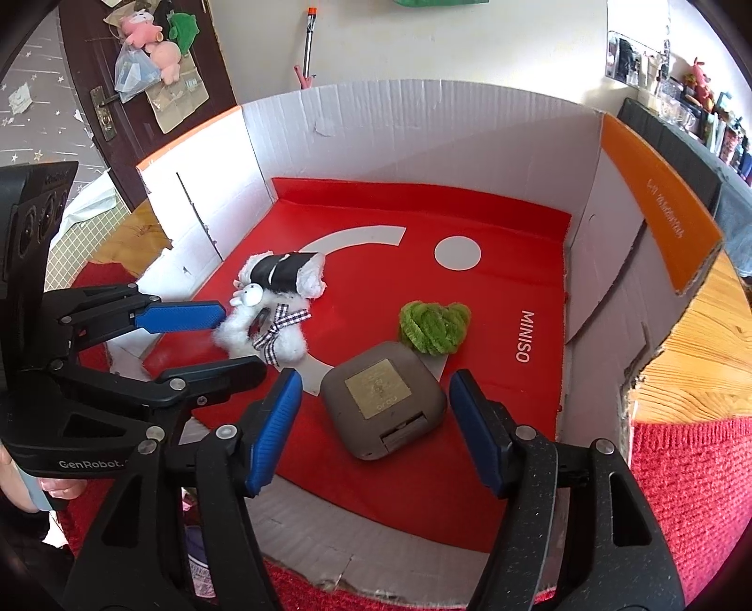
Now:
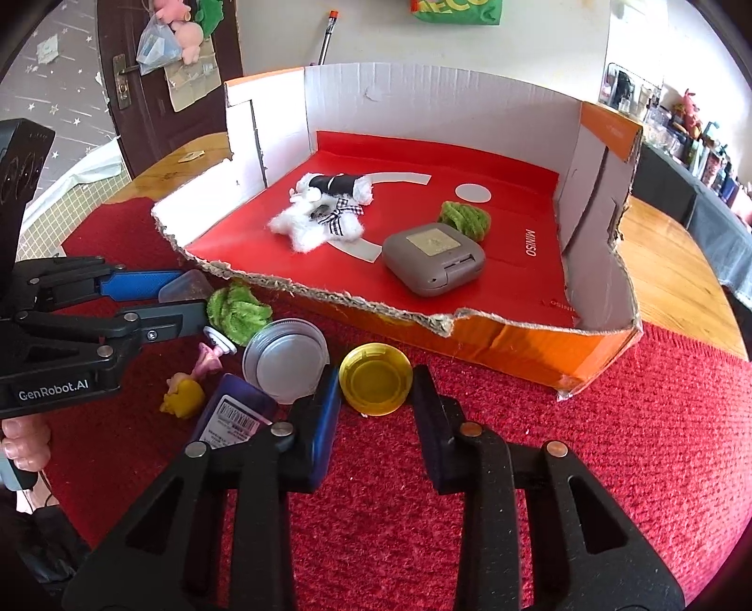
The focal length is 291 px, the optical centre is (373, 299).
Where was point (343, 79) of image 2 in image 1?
[286, 114]
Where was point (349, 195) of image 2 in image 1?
[293, 293]
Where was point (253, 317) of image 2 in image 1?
hidden
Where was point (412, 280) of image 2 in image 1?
[349, 443]
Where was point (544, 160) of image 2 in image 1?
[552, 196]
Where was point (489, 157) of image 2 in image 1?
[479, 196]
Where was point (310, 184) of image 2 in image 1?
[252, 276]
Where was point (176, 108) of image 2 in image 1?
[165, 130]
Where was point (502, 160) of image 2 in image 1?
[496, 199]
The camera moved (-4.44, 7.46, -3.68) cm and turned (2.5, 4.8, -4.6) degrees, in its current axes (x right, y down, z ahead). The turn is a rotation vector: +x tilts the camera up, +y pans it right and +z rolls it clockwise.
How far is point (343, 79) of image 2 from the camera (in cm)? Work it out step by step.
In image 1: (286, 114)
Lens distortion: too large to triangulate
Depth by eye ~ 23.1 cm
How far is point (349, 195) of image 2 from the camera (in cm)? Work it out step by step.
In image 1: (293, 293)
Lens distortion: small
With the camera's turn undone = (293, 293) rotated by (-2.5, -4.8, 4.6) degrees = (266, 298)
Shift in y = 298 - 195 = 103 px
Pixels from centre = 298 - 299 = -1 px
Depth = (focal length * move down - pixels from centre * move ahead) / shift = (291 * 7.46 - (-1) * (-3.68)) / 103 = (2170.86 - 3.68) / 103 = 2167.18 / 103 = 21.0 cm
